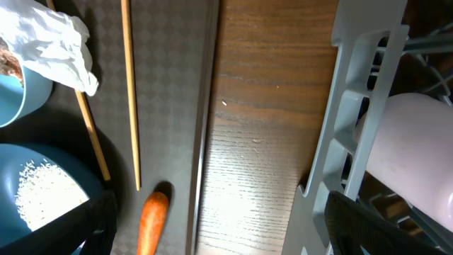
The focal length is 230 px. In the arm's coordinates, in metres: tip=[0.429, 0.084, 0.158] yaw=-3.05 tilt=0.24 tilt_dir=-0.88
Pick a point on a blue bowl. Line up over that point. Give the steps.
Blue bowl: pixel (16, 155)
Going straight down, the gripper lands at: (245, 123)
Gap right in the image ≈ -0.291 m
Gap up in the image ≈ -0.049 m
Image right, in the arm's axes = (cos(yaw), sin(yaw)) = (cos(-3.05), sin(-3.05)) = (-0.996, -0.091)
Image up, in the arm's axes = (-sin(yaw), cos(yaw)) = (0.091, -0.996)
Move = gap right × image right + gap up × image up = -0.291 × (-0.996, -0.091) + (-0.049) × (0.091, -0.996) = (0.285, 0.075) m
Goal = tip + move = (0.429, 0.084) + (0.285, 0.075) = (0.714, 0.159) m
Distance to move = √(0.285² + 0.075²) = 0.295 m
Lined up to begin with (within 0.02 m)? 0.295 ≥ 0.02, so no
